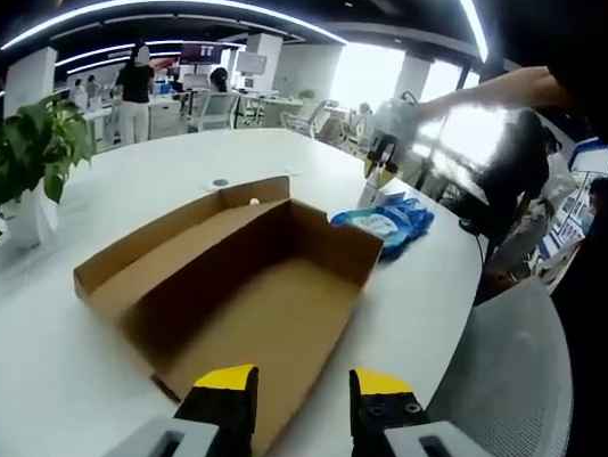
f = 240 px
Is the distance from the camera to the spot at pixel (132, 138) greater than the distance to the spot at pixel (172, 86)?
A) Yes
B) No
B) No
How far from the spot at pixel (132, 138) is the spot at pixel (361, 243)?
A) 2707 millimetres
B) 3983 millimetres
A) 2707 millimetres
Is the distance from the camera to the spot at pixel (248, 341) greater than the distance to the spot at pixel (111, 165)?
A) No
B) Yes
A) No
Check whether the spot at pixel (506, 301) lies at a greater depth than the spot at pixel (359, 122).
A) Yes
B) No
B) No
distance from camera to the spot at pixel (361, 243)?
A) 323 millimetres
B) 189 millimetres
A) 323 millimetres
